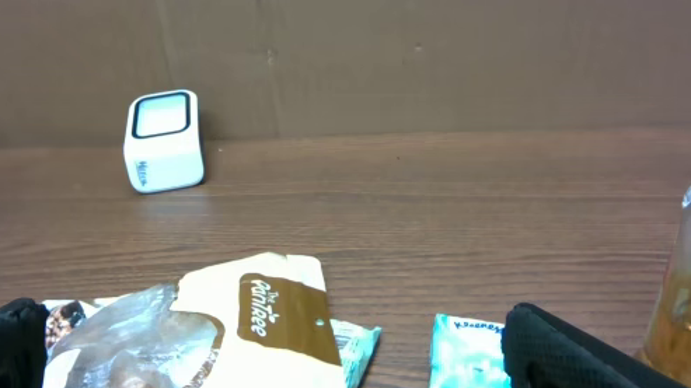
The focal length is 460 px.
Query: Project the fingertip-to-bottle vector onto the approach axis: how long is it in inches?
Result: 3.6 in.
Query: From what the wrist cam shows, up or down to be dead-on the teal packet at pixel [468, 377]?
Result: Down.
Query: Calculate the gripper-frame translation, excluding approach, that aligns the gripper with the bottle. In inches, please.
Result: Right by 7.8 in / down by 4.2 in.
Query: How far is the teal packet at pixel [468, 377] from where the picture was taken in inches?
Result: 9.9 in.
